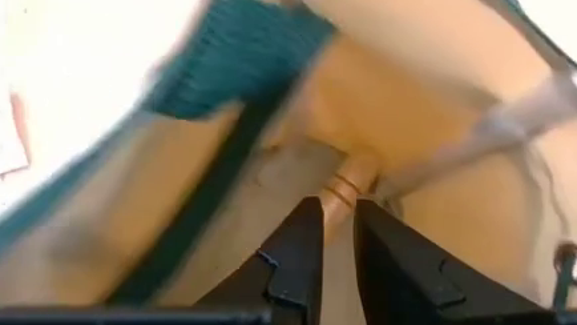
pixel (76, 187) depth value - 0.205 m
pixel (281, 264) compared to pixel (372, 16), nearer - pixel (281, 264)
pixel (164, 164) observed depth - 0.208 m
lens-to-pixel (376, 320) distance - 0.086 m
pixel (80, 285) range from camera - 0.188 m
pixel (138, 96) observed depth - 0.223 m
